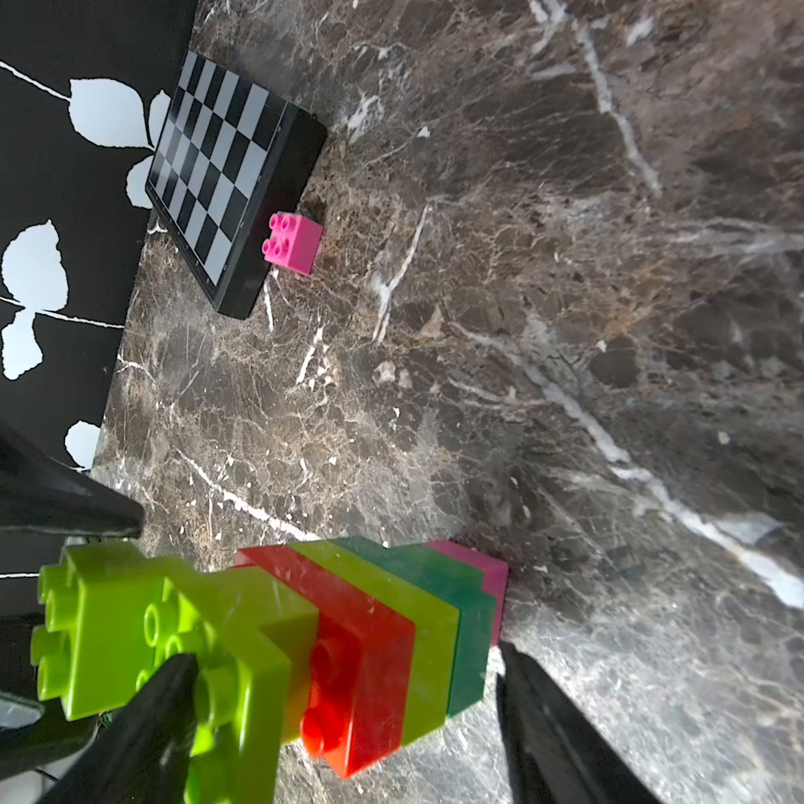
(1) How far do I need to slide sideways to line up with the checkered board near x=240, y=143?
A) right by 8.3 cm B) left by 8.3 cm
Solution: B
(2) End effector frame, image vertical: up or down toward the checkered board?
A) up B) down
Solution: A
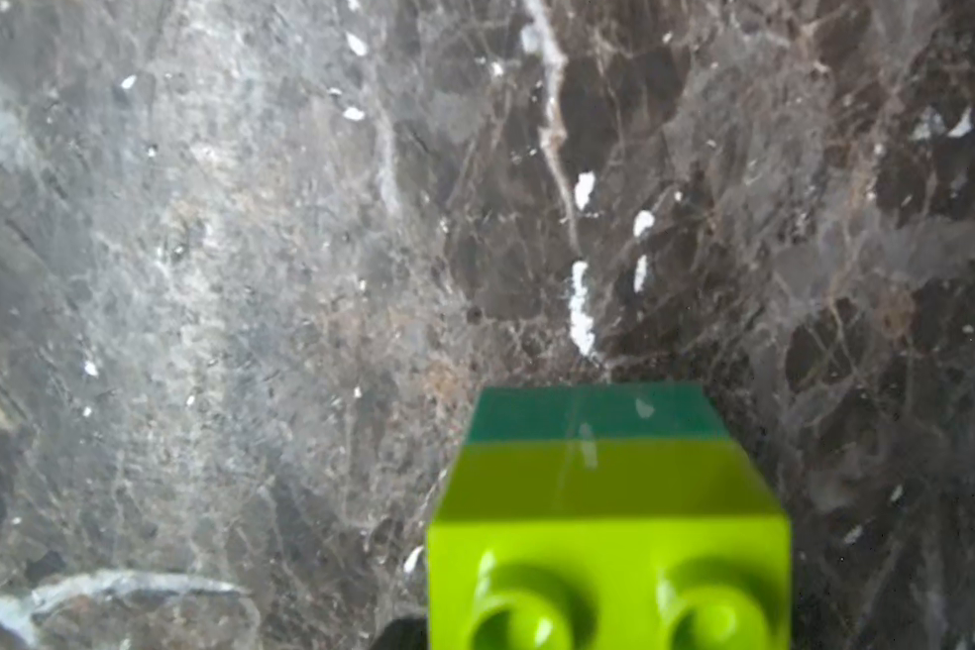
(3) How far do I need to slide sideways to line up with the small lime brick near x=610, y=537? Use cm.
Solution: right by 0.3 cm
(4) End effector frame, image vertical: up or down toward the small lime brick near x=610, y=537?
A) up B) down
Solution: A
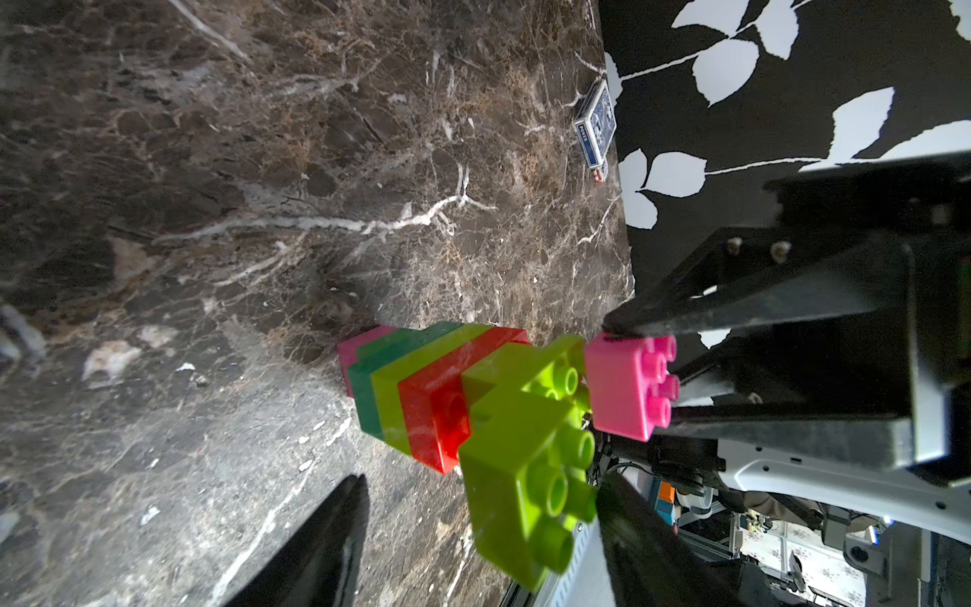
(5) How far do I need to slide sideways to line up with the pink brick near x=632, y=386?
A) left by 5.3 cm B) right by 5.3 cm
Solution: B
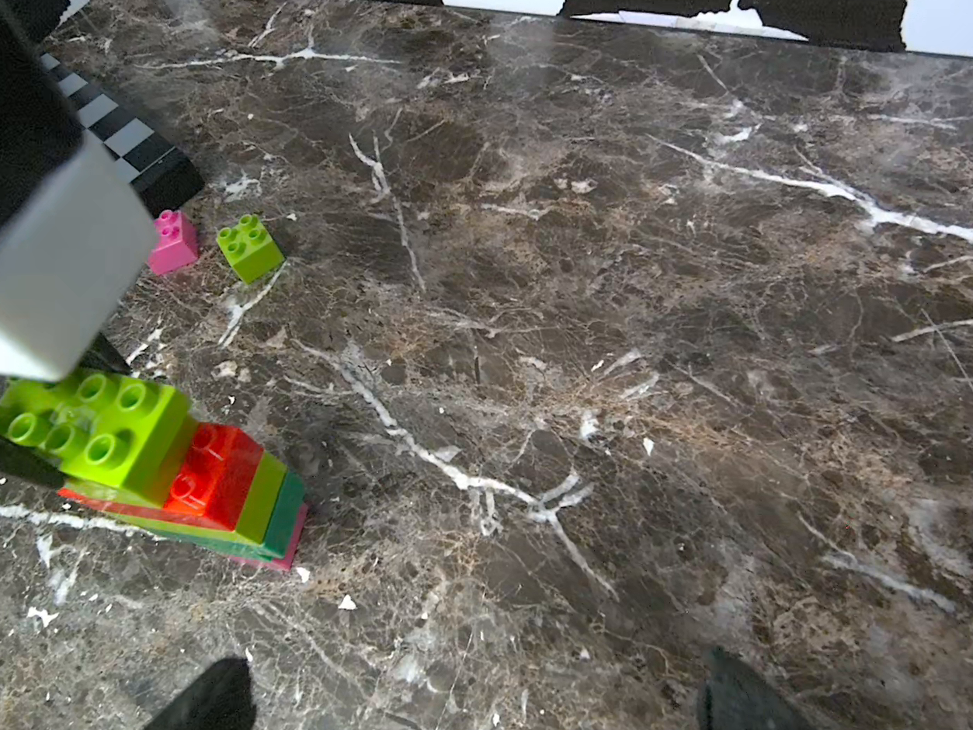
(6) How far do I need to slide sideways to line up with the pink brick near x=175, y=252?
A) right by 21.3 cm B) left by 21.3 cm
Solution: B
